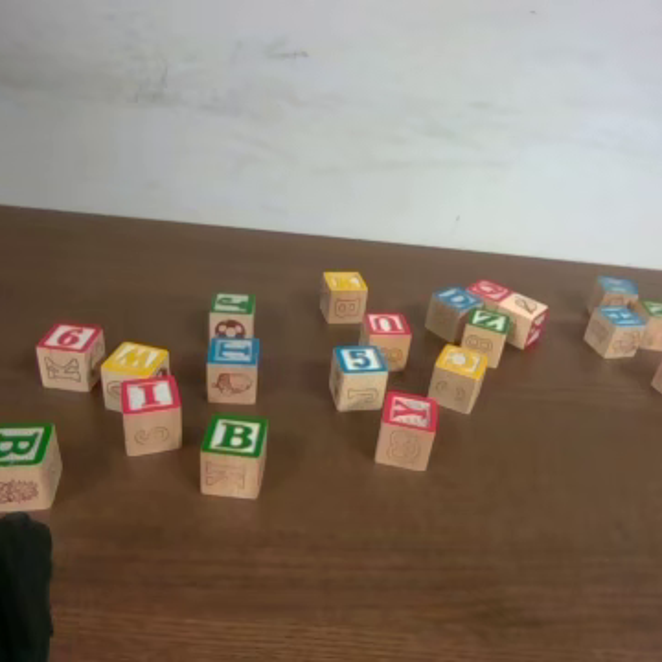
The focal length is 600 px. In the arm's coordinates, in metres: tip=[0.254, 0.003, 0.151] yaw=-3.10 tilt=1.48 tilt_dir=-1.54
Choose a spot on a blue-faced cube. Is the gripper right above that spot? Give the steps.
Blue-faced cube: at (236, 355)
Spot straight below the gripper: below the picture
Offset right in the picture ≈ -0.052 m
Offset up in the picture ≈ 0.242 m
Picture right, in the arm's axes = (cos(yaw), sin(yaw)) = (cos(-3.10), sin(-3.10)) = (-0.999, -0.042)
Picture up, in the arm's axes = (-sin(yaw), cos(yaw)) = (0.042, -0.999)
Move = offset right * picture right + offset up * picture up = -0.052 * (-0.999, -0.042) + 0.242 * (0.042, -0.999) = (0.062, -0.240) m
Target = tip + move = (0.254, 0.003) + (0.062, -0.240) = (0.316, -0.237) m
Distance to move = sqrt(0.062^2 + (-0.240)^2) = 0.248 m
Lined up (within 0.02 m)? 0.248 >= 0.02, so no
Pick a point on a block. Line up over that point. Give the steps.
Block: at (19, 460)
Spot straight below the gripper: below the picture
Offset right in the picture ≈ -0.138 m
Offset up in the picture ≈ 0.142 m
Picture right, in the arm's axes = (cos(yaw), sin(yaw)) = (cos(-3.10), sin(-3.10)) = (-0.999, -0.042)
Picture up, in the arm's axes = (-sin(yaw), cos(yaw)) = (0.042, -0.999)
Move = offset right * picture right + offset up * picture up = -0.138 * (-0.999, -0.042) + 0.142 * (0.042, -0.999) = (0.144, -0.136) m
Target = tip + move = (0.254, 0.003) + (0.144, -0.136) = (0.398, -0.133) m
Distance to move = sqrt(0.144^2 + (-0.136)^2) = 0.198 m
Lined up already (within 0.02 m)? 0.198 >= 0.02, so no
